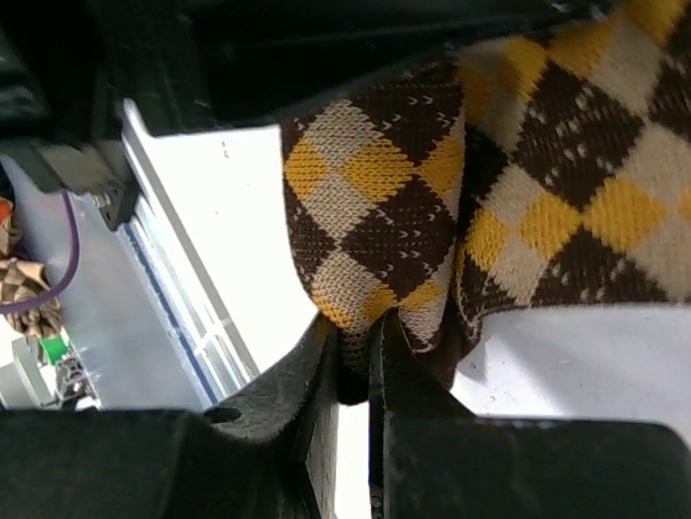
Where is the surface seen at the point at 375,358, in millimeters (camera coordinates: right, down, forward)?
(6, 20, 105)

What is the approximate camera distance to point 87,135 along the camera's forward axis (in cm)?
6.4

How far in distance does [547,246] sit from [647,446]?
88mm

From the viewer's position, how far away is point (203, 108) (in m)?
0.075

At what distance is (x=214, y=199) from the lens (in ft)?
0.878

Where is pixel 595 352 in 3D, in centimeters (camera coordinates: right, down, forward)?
(6.4, 2.4, 13.0)

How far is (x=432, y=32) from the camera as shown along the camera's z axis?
87 mm

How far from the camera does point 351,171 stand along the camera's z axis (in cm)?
11.2

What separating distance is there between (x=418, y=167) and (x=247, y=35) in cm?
4.6

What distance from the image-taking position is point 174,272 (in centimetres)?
34.1

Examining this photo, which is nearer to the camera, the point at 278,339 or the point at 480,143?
the point at 480,143

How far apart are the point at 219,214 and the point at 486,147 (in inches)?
6.83

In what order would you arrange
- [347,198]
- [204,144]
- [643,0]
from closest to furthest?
[643,0] < [347,198] < [204,144]

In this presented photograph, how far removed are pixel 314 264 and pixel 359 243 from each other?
1.2cm

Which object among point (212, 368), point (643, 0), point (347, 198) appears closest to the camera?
point (643, 0)

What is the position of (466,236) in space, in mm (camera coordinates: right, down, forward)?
(31, -6, 133)

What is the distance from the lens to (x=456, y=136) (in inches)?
4.51

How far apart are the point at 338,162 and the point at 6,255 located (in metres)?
0.731

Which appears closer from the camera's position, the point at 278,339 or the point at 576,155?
the point at 576,155

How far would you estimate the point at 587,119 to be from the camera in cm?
10.3

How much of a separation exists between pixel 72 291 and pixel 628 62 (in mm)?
635

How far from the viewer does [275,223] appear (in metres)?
0.230
